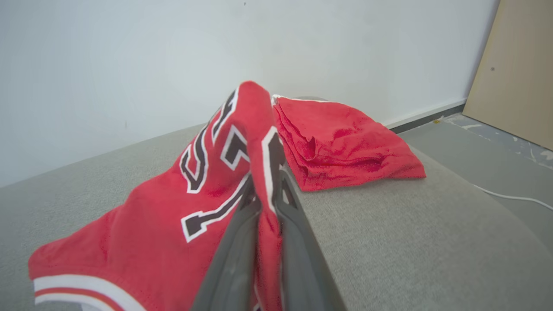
**How far off is the surface at (88, 76) from whoever took this picture?**
496 mm

**checking depth order, the surface at (190, 88) or the surface at (403, 192) nearer the camera?**
The surface at (403, 192)

**I'd like to know which is nearer the camera: the surface at (196, 107) or the surface at (292, 158).**
The surface at (292, 158)

**Distance of the surface at (196, 107) relative to the surface at (292, 158)?**
468 mm

**the depth at the surface at (269, 68)?**
627 mm

**What's the depth to the surface at (487, 77)?**
843 mm

**distance the surface at (88, 76) and the surface at (487, 77)**
1389 mm

**Roughly how far is the surface at (269, 68) from the surface at (190, 88) in the actual scene?**
235 mm

